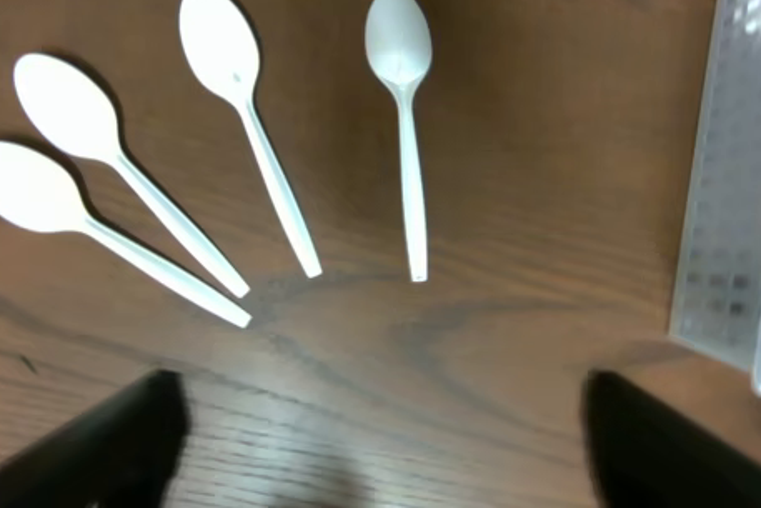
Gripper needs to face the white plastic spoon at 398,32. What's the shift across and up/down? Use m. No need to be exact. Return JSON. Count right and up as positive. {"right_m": 0.01, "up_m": 0.03}
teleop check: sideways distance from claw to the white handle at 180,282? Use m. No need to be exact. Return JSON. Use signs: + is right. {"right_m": -0.11}
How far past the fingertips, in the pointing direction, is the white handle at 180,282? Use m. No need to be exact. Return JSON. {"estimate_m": 0.17}
